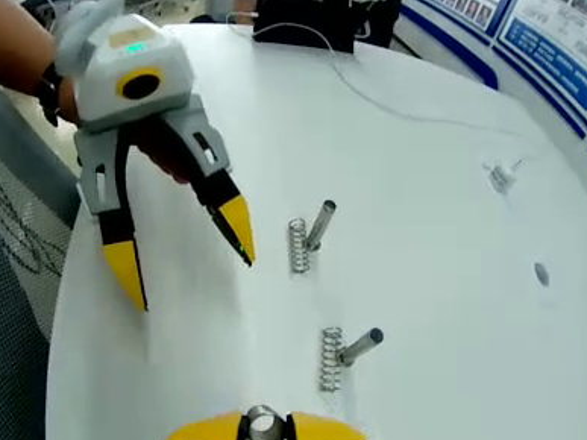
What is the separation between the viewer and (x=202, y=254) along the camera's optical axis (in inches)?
10.72

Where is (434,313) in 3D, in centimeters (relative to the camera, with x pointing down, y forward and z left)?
(8.8, 28.7, -14.2)

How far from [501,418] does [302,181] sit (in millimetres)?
338

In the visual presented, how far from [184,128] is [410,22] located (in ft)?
13.501

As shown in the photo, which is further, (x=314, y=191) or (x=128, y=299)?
(x=314, y=191)

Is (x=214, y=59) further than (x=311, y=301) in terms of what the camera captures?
Yes

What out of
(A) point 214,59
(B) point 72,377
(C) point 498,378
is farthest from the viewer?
(A) point 214,59

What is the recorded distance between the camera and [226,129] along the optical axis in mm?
390

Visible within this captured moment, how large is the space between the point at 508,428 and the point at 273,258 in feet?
1.005

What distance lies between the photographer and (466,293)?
1.024 ft

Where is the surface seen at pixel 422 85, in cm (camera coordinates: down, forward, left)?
(-31.8, 65.7, -30.0)

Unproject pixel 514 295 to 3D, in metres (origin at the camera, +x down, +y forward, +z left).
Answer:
(0.084, 0.331, -0.286)

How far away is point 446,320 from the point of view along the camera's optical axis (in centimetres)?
28.5

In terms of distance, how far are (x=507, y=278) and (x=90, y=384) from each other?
0.465m

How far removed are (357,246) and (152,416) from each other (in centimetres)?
24.0

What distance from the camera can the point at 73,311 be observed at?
0.695ft

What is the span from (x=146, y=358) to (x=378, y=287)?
0.700ft

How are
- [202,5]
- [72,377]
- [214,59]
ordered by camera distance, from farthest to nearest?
1. [202,5]
2. [214,59]
3. [72,377]

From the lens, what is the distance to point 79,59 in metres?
0.139

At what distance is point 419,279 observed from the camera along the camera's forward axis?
30.7 cm

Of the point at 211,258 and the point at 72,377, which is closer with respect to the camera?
the point at 72,377

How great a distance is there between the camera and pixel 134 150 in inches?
13.30

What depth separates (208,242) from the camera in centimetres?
28.1
